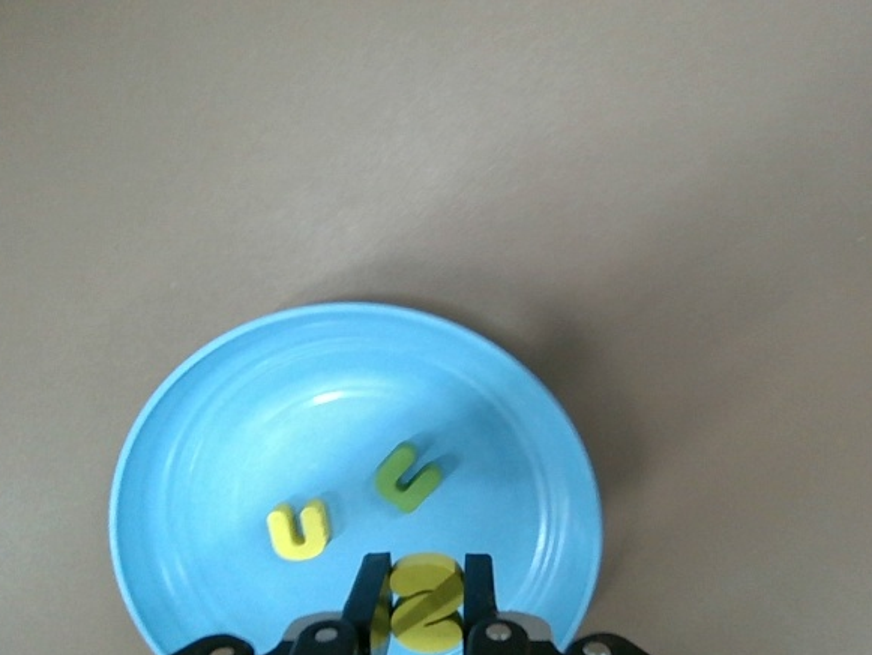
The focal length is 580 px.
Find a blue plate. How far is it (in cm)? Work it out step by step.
Position in the image: (288, 409)
Edges: (114, 483), (590, 469)
Size in pixels = √((590 − 114)² + (483 − 469)²) = 476 px
Physical size ≈ 18.6 cm
Distance from the camera = focal length × physical size ÷ size in pixels = 580 × 18.6 ÷ 476 = 22.7 cm
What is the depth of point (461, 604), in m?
0.15
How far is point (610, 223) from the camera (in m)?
0.23
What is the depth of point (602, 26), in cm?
21.9
